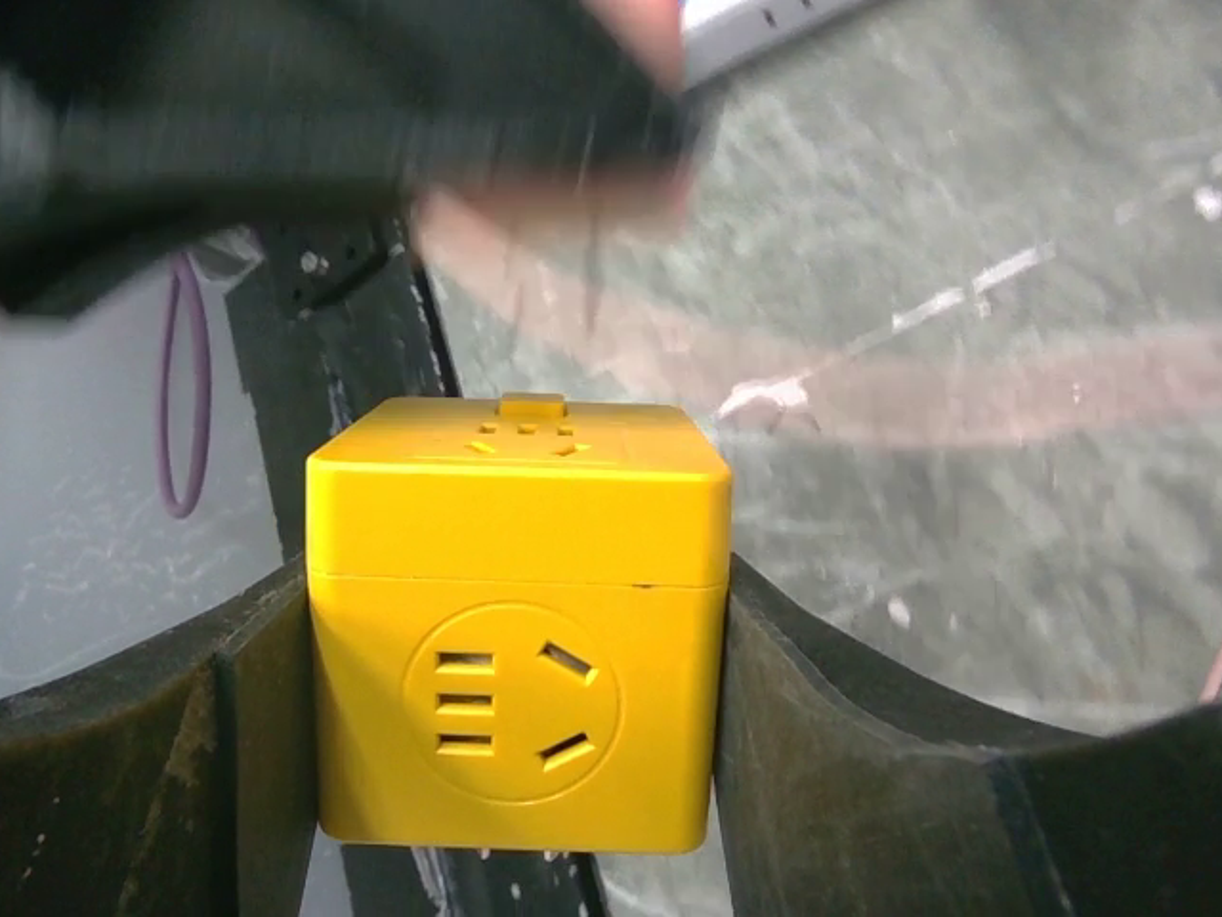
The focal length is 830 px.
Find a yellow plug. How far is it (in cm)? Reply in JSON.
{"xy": [520, 516], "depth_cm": 10.7}
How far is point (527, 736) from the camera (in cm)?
11.3
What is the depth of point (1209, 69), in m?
0.231
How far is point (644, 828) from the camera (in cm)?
11.5
